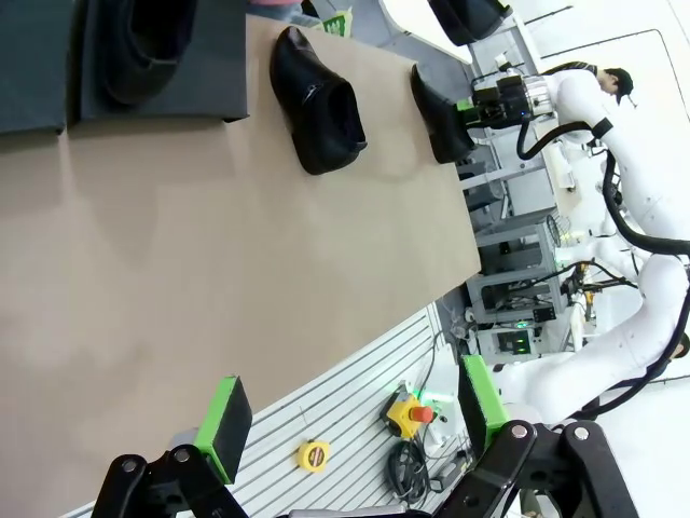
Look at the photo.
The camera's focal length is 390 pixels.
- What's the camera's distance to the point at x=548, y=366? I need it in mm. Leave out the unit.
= 795
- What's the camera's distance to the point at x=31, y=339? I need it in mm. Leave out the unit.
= 291
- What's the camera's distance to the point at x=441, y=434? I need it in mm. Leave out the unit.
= 939
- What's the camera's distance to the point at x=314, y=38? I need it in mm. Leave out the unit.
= 665
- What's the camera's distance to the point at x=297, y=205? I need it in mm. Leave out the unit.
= 579
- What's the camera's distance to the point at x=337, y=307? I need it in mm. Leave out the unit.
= 610
